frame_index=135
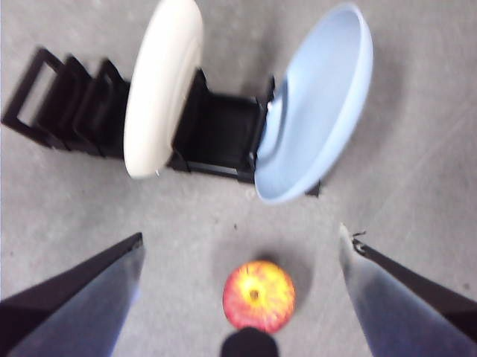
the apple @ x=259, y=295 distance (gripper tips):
20.2 cm
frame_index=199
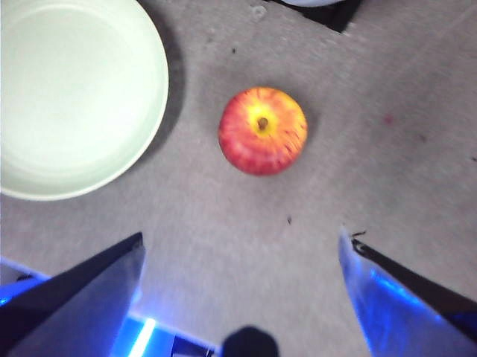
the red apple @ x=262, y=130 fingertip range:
13.6 cm
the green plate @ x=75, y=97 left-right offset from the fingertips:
left 15.1 cm
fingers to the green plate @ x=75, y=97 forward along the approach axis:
19.4 cm
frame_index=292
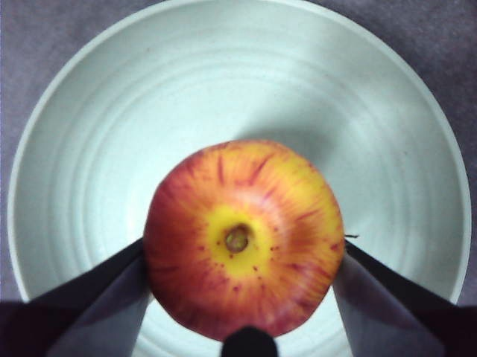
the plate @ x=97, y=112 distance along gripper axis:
4.1 cm
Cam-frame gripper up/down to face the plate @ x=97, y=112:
up
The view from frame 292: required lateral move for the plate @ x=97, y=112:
left
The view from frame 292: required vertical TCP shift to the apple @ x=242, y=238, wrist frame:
up 1.9 cm
